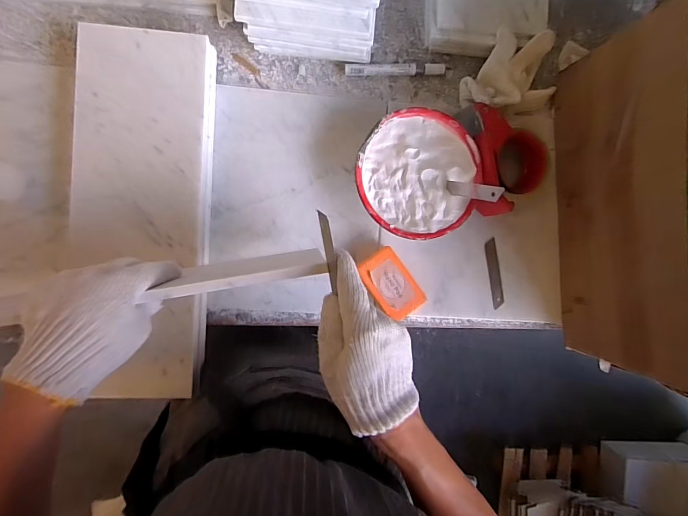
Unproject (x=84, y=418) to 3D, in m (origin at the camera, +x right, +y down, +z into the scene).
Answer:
(-0.866, 0.534, 1.237)

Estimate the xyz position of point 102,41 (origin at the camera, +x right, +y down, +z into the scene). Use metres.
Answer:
(-0.292, -0.261, 0.449)

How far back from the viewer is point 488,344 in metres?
1.35

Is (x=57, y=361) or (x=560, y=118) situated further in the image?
(x=560, y=118)

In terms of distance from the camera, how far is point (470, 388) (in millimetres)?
1335

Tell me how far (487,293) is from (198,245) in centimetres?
41.1

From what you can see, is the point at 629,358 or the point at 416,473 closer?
the point at 416,473

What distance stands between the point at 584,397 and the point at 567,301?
38.82 inches

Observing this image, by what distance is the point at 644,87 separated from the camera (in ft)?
1.32

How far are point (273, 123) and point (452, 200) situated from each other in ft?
0.87

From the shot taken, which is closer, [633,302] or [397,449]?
[397,449]

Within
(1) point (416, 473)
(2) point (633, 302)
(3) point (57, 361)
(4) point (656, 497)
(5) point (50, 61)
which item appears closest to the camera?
(3) point (57, 361)

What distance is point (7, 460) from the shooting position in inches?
9.97

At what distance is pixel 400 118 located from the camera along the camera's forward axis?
0.48m

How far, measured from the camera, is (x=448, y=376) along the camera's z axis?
133.7cm

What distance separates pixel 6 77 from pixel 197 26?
25.6 cm

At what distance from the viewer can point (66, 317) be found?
0.899ft

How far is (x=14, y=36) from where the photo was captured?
1.601 feet

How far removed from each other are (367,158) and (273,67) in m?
0.19

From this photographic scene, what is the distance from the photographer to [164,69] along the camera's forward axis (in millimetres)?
461

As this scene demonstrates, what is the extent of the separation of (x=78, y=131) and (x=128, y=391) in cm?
31.8

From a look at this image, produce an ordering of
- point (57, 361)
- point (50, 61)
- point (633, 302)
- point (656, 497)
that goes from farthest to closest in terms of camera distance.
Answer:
point (656, 497), point (50, 61), point (633, 302), point (57, 361)

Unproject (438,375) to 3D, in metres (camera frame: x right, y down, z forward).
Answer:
(0.339, 0.423, 1.334)
